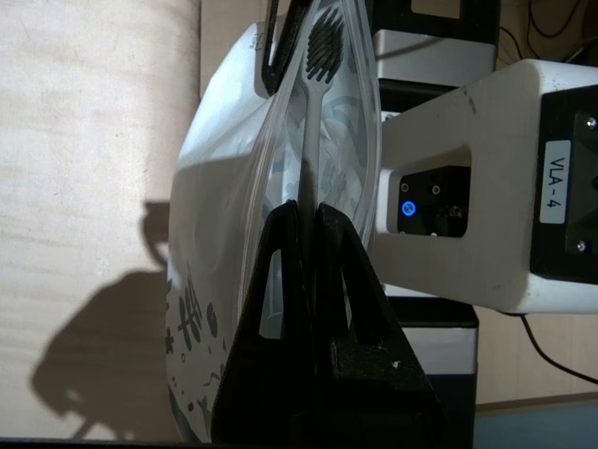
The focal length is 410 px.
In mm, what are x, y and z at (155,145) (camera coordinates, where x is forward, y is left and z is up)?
(244, 89, 48)

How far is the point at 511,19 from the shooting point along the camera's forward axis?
1187mm

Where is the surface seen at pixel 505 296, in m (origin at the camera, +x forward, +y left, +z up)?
(0.224, -0.110, -0.039)

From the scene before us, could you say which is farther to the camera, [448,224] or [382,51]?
[448,224]

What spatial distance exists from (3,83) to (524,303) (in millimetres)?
309

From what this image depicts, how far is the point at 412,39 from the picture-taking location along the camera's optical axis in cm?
43.3

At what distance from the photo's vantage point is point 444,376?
448 mm

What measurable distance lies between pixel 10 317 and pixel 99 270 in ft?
0.181

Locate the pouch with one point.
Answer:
[221,186]

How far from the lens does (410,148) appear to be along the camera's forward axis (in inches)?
13.41

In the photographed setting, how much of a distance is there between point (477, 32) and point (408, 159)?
21.3 centimetres

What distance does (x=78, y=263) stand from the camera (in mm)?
232

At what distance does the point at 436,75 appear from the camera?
438 millimetres

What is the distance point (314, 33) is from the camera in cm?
12.8

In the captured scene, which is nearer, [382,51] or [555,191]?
[555,191]

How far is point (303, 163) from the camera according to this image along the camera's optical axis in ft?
0.401

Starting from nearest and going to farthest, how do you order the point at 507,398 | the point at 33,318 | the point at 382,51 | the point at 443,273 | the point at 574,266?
the point at 574,266
the point at 33,318
the point at 443,273
the point at 382,51
the point at 507,398

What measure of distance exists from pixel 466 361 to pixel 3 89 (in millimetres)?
476
